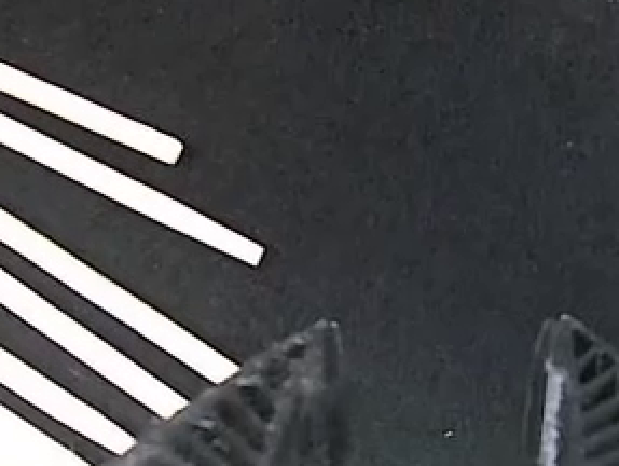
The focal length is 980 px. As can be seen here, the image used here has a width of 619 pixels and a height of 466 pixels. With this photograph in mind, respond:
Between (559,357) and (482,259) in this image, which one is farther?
(482,259)

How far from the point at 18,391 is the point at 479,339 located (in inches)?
3.93

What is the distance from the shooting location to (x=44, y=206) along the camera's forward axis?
0.22 meters

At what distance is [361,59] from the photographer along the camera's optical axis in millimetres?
226

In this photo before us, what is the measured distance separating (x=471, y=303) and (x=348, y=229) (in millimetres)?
33

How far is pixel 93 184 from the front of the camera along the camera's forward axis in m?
0.22

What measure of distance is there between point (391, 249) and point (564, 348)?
97 millimetres

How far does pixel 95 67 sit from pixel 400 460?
0.362 ft

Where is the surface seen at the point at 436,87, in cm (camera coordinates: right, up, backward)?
(3.0, 3.4, -22.6)

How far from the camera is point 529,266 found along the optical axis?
222 mm

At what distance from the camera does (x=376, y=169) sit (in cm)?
22.3

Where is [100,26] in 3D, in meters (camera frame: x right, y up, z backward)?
(-0.047, 0.046, -0.225)

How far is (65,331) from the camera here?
0.22 metres

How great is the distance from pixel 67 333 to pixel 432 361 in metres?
0.08

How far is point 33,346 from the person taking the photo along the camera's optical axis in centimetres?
21.5

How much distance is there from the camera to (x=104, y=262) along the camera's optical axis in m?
0.22

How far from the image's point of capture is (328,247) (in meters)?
0.22

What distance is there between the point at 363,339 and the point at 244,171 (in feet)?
0.15

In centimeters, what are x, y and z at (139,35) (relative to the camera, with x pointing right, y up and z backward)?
(-3.8, 4.5, -22.5)

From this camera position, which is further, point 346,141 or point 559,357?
point 346,141
